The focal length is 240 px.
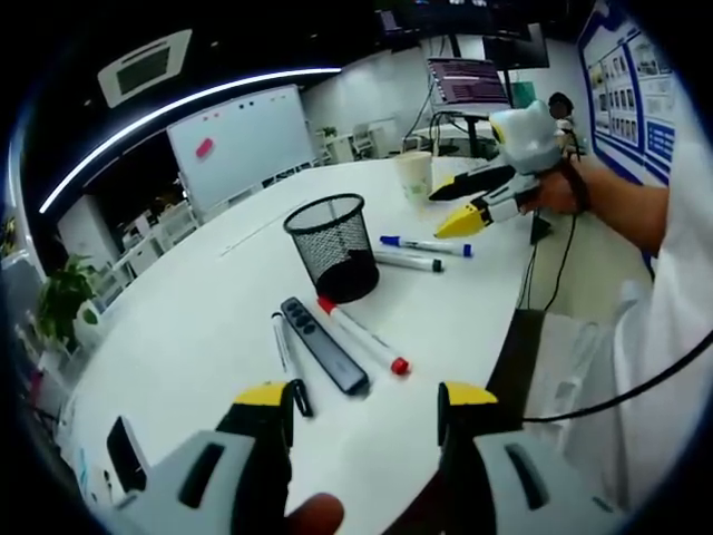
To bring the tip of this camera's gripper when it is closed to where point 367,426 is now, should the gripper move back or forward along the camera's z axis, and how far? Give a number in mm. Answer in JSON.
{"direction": "forward", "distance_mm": 21}

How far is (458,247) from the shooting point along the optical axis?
27.8cm

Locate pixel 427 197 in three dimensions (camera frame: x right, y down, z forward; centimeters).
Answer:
(11.5, -13.6, 41.2)

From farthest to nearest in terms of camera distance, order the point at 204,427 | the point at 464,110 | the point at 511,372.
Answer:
1. the point at 464,110
2. the point at 511,372
3. the point at 204,427

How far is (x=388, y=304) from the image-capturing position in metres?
0.243

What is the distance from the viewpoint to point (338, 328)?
233mm

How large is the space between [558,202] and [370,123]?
533.1 cm

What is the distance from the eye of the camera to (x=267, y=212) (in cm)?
68.2

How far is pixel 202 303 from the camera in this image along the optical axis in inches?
13.64

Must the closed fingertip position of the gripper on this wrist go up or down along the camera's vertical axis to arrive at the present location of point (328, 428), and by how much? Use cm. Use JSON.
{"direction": "down", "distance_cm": 7.0}

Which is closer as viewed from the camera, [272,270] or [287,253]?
[272,270]

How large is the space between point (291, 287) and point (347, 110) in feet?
19.197

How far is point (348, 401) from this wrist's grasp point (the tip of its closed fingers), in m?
0.069

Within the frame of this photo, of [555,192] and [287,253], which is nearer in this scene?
[555,192]

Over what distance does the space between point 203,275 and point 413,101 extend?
4993mm

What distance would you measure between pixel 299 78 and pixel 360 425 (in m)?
6.500

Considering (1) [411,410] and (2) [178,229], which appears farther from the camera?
(2) [178,229]

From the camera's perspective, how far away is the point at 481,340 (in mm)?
177

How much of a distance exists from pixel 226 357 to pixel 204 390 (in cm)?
5.3

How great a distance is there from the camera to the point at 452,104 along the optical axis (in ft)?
2.137

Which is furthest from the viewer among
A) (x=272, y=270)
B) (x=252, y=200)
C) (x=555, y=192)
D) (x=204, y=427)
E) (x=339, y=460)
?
(x=252, y=200)

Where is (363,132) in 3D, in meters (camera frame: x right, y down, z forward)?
(-0.030, -2.883, 4.264)

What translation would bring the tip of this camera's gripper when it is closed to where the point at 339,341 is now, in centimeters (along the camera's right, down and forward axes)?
(-2.3, 1.8, 9.5)

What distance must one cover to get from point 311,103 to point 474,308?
269.83 inches

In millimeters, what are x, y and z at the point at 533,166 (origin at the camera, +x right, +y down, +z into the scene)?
(177, -110, 183)

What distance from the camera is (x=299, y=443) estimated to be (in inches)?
5.58

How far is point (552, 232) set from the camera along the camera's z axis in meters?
1.432
